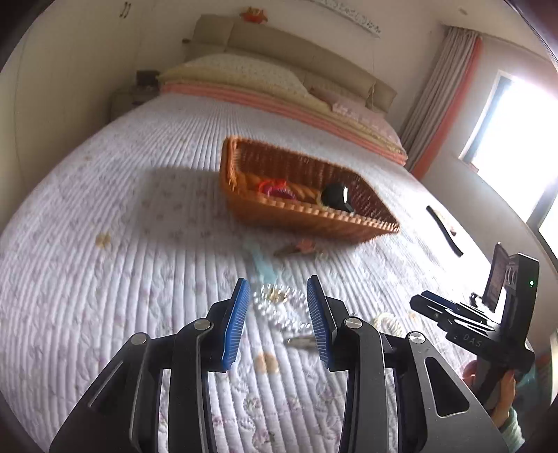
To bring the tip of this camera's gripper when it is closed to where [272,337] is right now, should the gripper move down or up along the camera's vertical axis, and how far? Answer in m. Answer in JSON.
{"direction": "down", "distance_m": 0.060}

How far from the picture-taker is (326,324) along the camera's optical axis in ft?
0.252

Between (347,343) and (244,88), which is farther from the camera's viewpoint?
(244,88)

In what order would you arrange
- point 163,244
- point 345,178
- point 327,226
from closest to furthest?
point 163,244 → point 327,226 → point 345,178

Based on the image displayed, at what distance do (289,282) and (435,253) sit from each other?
45.5cm

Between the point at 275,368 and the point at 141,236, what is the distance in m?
0.188

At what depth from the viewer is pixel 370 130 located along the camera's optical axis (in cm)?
122.6

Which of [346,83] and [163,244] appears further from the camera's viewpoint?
[346,83]

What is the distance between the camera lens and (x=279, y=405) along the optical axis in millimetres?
129

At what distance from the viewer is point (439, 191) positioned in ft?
5.373

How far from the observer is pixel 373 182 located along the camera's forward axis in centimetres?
67.8

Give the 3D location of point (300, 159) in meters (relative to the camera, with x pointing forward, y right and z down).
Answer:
(0.378, 0.040, -0.131)

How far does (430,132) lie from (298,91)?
60.60 inches

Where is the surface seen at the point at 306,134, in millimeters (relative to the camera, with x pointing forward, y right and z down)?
(839, 116, -406)

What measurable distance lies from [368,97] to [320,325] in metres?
2.097

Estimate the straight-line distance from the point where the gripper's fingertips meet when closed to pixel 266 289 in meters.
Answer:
0.088

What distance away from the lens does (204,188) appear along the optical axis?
302mm

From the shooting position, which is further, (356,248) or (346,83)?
(346,83)

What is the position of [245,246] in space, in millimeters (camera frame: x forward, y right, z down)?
(249, -39, 18)

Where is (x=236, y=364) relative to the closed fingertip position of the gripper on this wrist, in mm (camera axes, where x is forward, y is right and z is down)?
(15, -33, 72)

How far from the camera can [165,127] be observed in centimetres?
43.4

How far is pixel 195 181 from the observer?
12.08 inches

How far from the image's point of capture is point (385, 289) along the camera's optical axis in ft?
0.909

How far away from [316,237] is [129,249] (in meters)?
0.243

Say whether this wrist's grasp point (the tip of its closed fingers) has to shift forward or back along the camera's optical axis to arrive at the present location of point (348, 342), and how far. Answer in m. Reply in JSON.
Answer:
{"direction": "back", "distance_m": 0.061}

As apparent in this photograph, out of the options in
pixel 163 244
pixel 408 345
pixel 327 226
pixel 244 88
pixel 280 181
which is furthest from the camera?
pixel 244 88

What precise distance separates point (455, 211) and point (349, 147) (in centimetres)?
134.4
